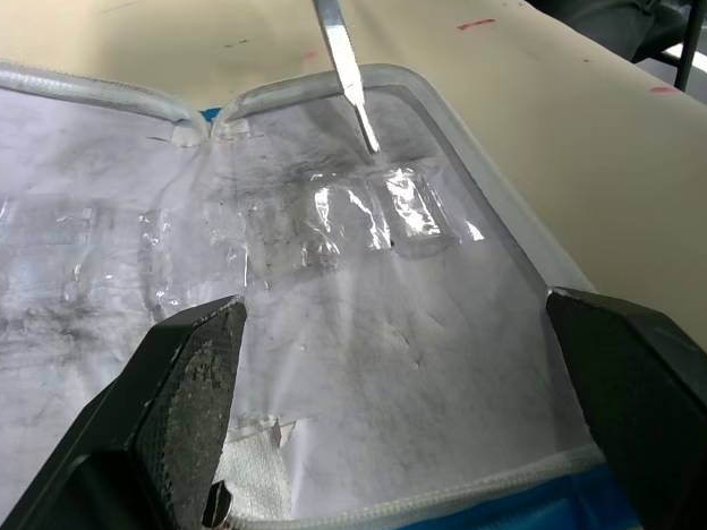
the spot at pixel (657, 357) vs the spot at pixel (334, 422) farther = The spot at pixel (334, 422).
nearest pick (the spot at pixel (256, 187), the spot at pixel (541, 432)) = The spot at pixel (541, 432).
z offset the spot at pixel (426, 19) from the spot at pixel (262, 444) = 12.5 cm.
